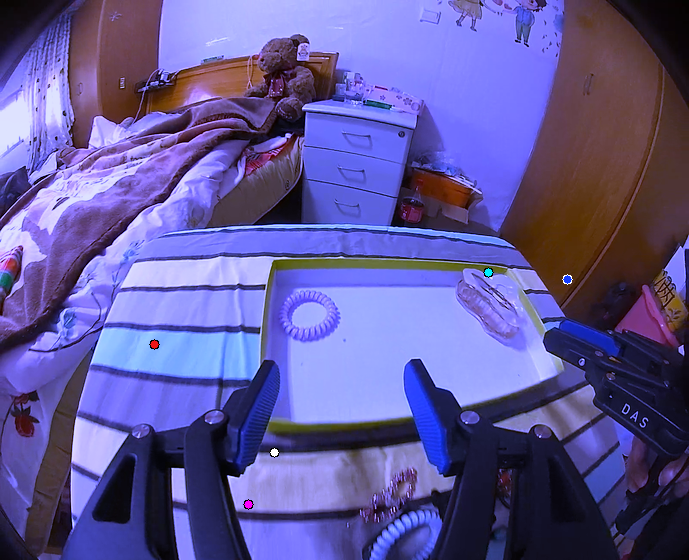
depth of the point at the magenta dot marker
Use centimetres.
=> 12.9 centimetres
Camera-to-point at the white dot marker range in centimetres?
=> 15.8 centimetres
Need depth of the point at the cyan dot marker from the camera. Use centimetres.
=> 28.7 centimetres
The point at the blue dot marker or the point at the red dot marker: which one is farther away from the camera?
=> The point at the blue dot marker
